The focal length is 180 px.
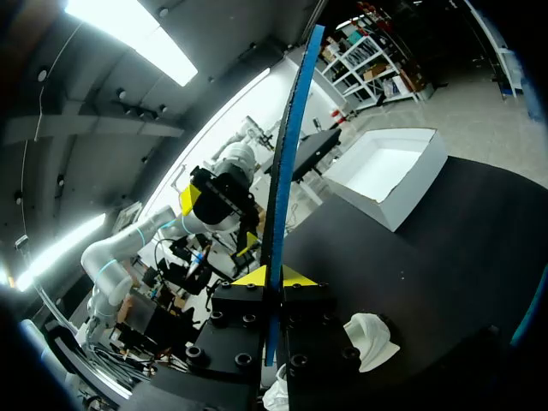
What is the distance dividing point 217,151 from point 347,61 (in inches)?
135.39

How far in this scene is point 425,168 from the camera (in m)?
0.33

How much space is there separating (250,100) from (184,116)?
1.80 metres

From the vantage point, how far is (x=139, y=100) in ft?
6.85

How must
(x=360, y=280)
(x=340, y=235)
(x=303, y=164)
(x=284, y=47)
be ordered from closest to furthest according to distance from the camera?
(x=360, y=280) → (x=340, y=235) → (x=303, y=164) → (x=284, y=47)

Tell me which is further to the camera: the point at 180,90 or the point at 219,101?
the point at 219,101

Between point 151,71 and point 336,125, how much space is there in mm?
4656

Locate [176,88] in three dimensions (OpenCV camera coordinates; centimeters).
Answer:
(-205.0, -235.7, 281.7)

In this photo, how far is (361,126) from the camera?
3295mm

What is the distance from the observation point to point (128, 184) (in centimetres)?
367.4

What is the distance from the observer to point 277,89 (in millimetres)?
4073

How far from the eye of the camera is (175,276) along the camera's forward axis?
2370 mm

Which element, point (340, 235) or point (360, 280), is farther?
point (340, 235)

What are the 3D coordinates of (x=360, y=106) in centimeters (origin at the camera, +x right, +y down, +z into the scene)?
(220.1, -248.1, 388.0)

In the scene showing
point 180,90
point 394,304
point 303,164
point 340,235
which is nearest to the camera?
point 394,304

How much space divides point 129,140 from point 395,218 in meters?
4.24

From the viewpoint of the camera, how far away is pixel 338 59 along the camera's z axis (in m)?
2.87

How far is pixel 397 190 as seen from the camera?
332mm

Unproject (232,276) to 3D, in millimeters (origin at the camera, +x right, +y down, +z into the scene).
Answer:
(-500, 873, 1945)

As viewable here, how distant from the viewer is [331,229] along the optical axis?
1.890ft

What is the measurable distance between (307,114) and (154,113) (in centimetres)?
361.3

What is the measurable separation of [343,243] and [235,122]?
14.840 ft

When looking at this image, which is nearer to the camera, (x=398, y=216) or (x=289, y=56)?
(x=398, y=216)
